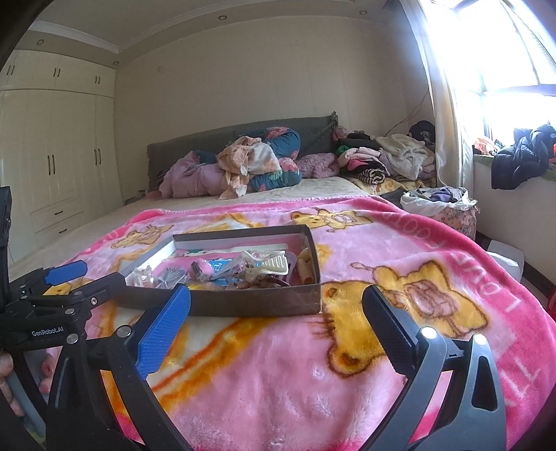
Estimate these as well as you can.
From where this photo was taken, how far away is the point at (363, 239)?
approximately 0.41 m
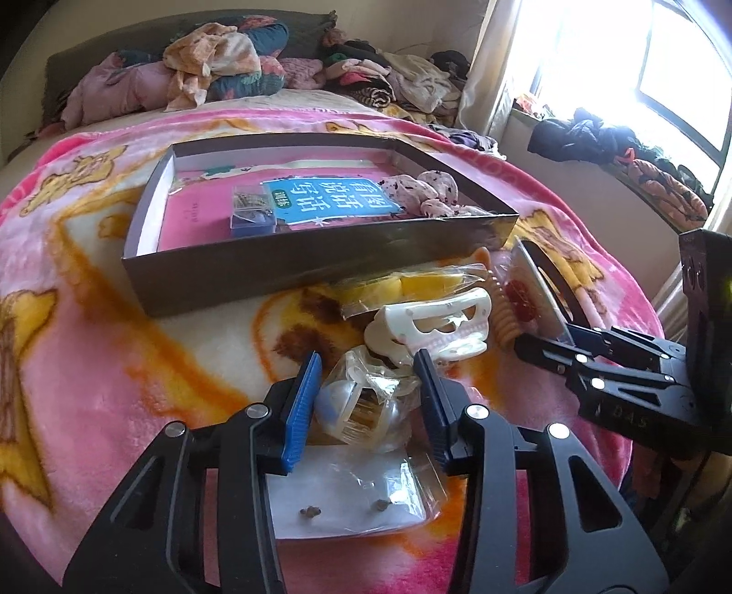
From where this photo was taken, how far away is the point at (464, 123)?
approximately 1.52 m
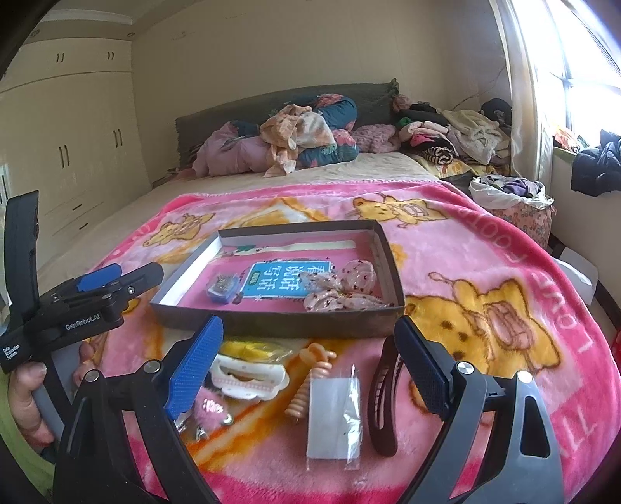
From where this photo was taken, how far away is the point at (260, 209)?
approximately 0.63 m
